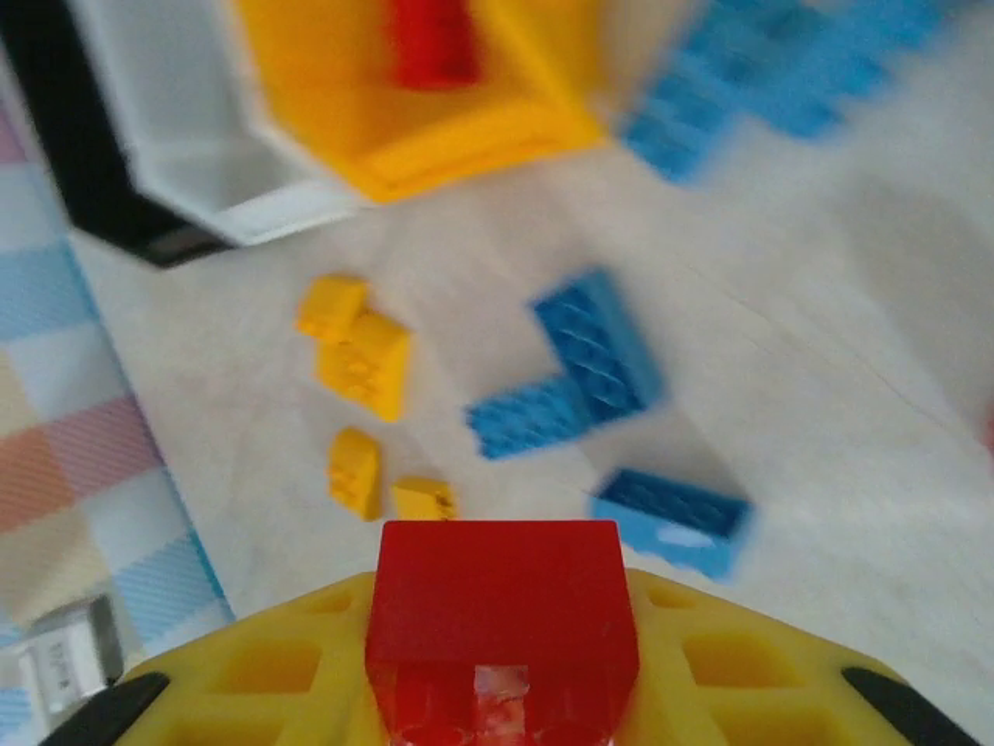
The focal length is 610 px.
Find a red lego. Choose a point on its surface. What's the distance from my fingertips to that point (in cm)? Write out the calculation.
Where the fingertips would meet: at (499, 605), depth ≈ 9.3 cm
Red lego: at (502, 644), depth ≈ 7.0 cm
Forward = object depth - fingertip depth = 7.0 - 9.3 = -2.3 cm
Right of the fingertips ≈ 0.0 cm
Down from the fingertips ≈ -0.4 cm
Total distance = √(forward² + right² + down²) = √((-2.3)² + 0.0² + (-0.4)²) = 2.3 cm
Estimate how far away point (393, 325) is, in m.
0.352
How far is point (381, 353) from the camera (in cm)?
34.6
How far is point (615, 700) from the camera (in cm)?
6.9
